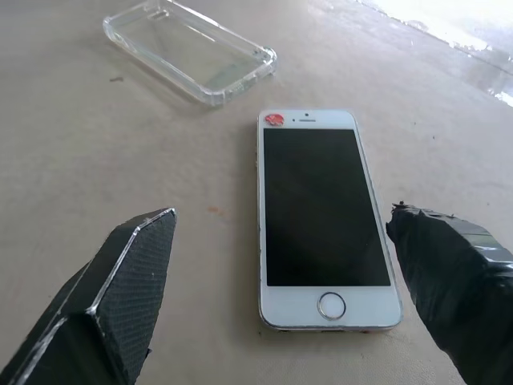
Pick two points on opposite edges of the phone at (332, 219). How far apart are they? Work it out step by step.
Real size ≈ 5.5 cm
Edges: (259, 220), (380, 219)
Size in pixels = √((380 - 259)² + (220 - 219)²) = 121 px
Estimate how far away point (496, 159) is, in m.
0.169
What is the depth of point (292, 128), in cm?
17.6
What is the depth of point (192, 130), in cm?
18.2
